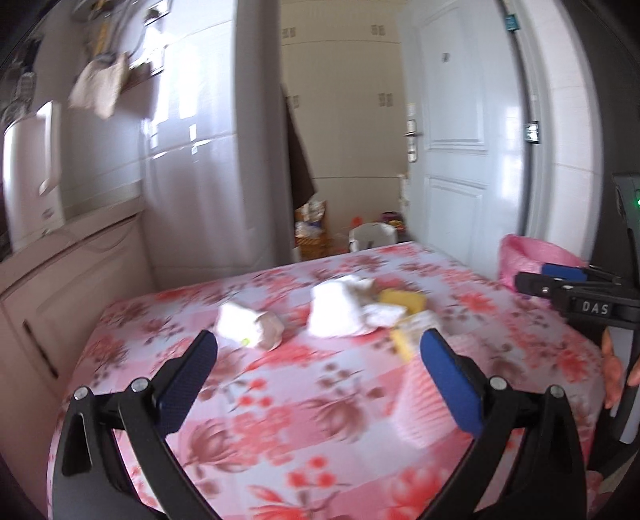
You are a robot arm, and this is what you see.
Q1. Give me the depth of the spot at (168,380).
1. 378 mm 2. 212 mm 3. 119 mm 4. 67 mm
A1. 4. 67 mm

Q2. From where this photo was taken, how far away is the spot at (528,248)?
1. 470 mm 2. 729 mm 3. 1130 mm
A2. 1. 470 mm

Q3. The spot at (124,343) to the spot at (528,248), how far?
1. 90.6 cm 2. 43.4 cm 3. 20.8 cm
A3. 1. 90.6 cm

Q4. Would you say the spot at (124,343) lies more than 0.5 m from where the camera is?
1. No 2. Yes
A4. 1. No

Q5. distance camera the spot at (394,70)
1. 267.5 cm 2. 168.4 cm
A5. 2. 168.4 cm

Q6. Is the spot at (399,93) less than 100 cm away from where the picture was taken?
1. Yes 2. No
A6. 2. No

